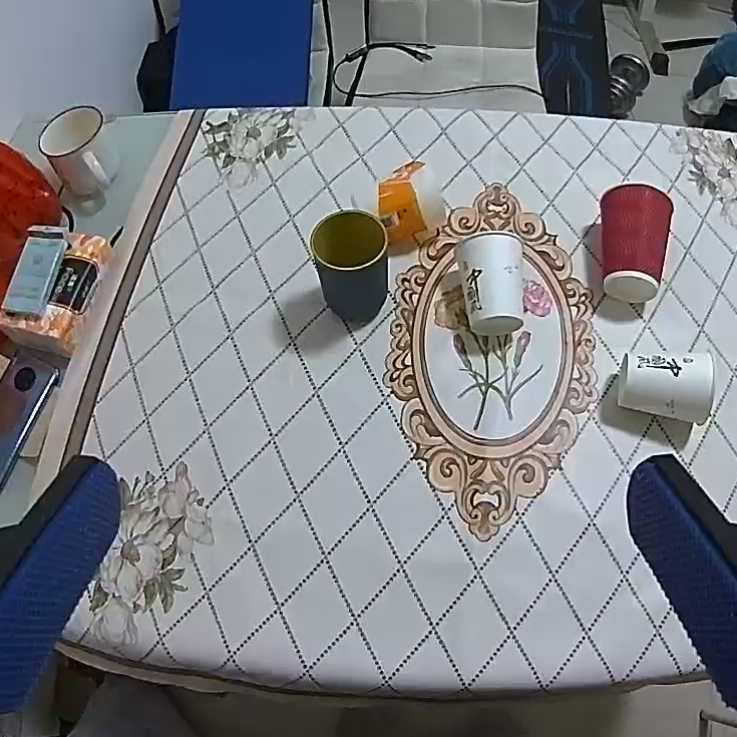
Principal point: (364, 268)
Question: Hey, could you tell me where the mug sits relative to the gripper camera? Give me x, y, z in cm, with the axes defined as x right, y down, z forward.
Answer: (-36.5, -16.1, 69.7)

